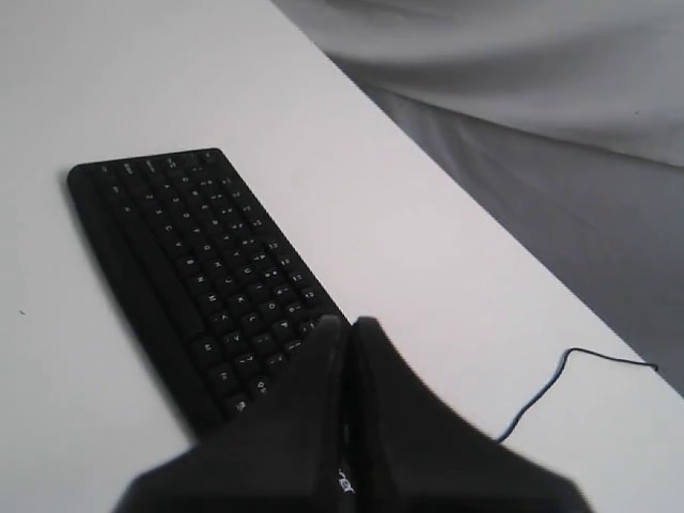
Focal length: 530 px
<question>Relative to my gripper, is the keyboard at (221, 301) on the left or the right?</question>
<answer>left</answer>
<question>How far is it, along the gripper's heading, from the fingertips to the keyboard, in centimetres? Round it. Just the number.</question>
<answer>25</answer>
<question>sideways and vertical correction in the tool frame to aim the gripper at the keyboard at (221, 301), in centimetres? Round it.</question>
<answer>9 left; 11 down</answer>
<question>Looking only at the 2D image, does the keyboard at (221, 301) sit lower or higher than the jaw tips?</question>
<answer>higher</answer>
